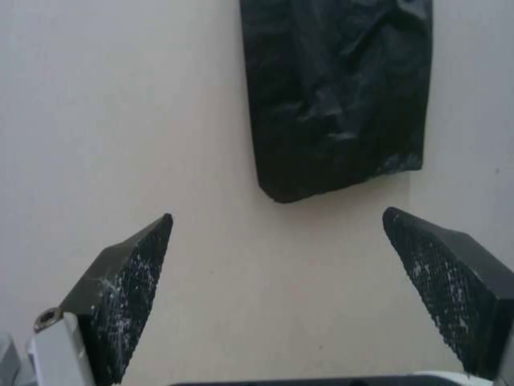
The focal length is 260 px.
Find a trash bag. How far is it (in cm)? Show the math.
Pixel: (338, 68)
Opposite edges: (249, 101), (426, 101)
Apparent size = 426 − 249 = 177 px
Physical size ≈ 28.9 cm
Distance from the camera = focal length × physical size / apparent size = 260 × 28.9 / 177 = 42.5 cm
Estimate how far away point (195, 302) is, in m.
0.492
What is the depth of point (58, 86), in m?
0.402
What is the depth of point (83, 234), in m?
0.448
